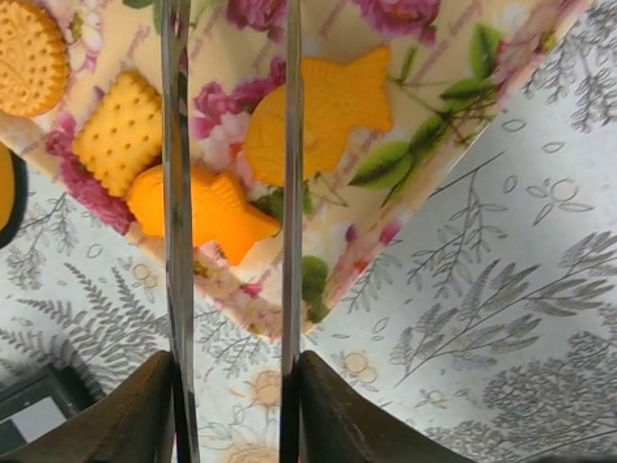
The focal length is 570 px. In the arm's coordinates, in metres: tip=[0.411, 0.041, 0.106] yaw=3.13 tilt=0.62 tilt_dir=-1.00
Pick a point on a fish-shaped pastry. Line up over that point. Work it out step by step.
Fish-shaped pastry: at (345, 92)
Spot straight below the gripper: (323, 258)
Gap right in the image ~ 0.008 m
Gap up in the image ~ 0.065 m
Image right, in the arm's axes = (cos(yaw), sin(yaw)) = (cos(3.13), sin(3.13)) = (-1.000, 0.012)
Image up, in the arm's axes = (-sin(yaw), cos(yaw)) = (-0.012, -1.000)
Move = gap right * image right + gap up * image up = 0.008 * (-1.000, 0.012) + 0.065 * (-0.012, -1.000) = (-0.009, -0.065) m
New position = tip + move = (0.411, 0.041) + (-0.009, -0.065) = (0.402, -0.024) m
Distance to move = sqrt((-0.009)**2 + (-0.065)**2) = 0.066 m
Lined up before the move (within 0.02 m)? 0.066 >= 0.02, so no
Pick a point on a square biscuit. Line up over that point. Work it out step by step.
Square biscuit: at (119, 143)
Spot straight below the gripper: (323, 258)
Gap right in the image ~ -0.087 m
Gap up in the image ~ 0.045 m
Image right, in the arm's axes = (cos(yaw), sin(yaw)) = (cos(3.13), sin(3.13)) = (-1.000, 0.012)
Image up, in the arm's axes = (-sin(yaw), cos(yaw)) = (-0.012, -1.000)
Move = gap right * image right + gap up * image up = -0.087 * (-1.000, 0.012) + 0.045 * (-0.012, -1.000) = (0.086, -0.046) m
New position = tip + move = (0.411, 0.041) + (0.086, -0.046) = (0.497, -0.005) m
Distance to move = sqrt(0.086**2 + (-0.046)**2) = 0.098 m
Lined up before the move (within 0.02 m)? 0.098 >= 0.02, so no
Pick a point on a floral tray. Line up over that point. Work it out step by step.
Floral tray: at (469, 26)
Spot straight below the gripper: (323, 258)
Gap right in the image ~ 0.046 m
Gap up in the image ~ 0.087 m
Image right, in the arm's axes = (cos(yaw), sin(yaw)) = (cos(3.13), sin(3.13)) = (-1.000, 0.012)
Image up, in the arm's axes = (-sin(yaw), cos(yaw)) = (-0.012, -1.000)
Move = gap right * image right + gap up * image up = 0.046 * (-1.000, 0.012) + 0.087 * (-0.012, -1.000) = (-0.047, -0.086) m
New position = tip + move = (0.411, 0.041) + (-0.047, -0.086) = (0.364, -0.045) m
Distance to move = sqrt((-0.047)**2 + (-0.086)**2) = 0.098 m
Lined up before the move (within 0.02 m)? 0.098 >= 0.02, so no
